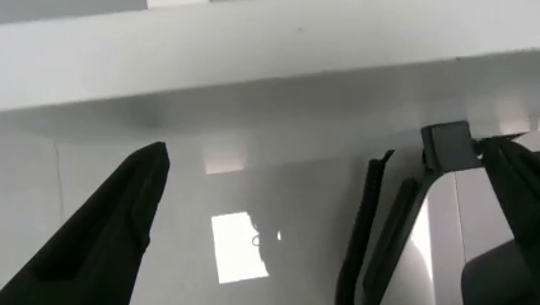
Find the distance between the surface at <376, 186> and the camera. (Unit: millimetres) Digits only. 495
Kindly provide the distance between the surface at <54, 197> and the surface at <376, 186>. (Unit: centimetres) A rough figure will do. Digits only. 41
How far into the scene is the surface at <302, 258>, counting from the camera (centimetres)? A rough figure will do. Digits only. 57
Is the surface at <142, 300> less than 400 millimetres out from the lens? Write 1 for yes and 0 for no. 0
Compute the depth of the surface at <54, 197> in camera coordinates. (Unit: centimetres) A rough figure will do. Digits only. 56
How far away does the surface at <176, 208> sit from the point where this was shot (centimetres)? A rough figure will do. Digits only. 57
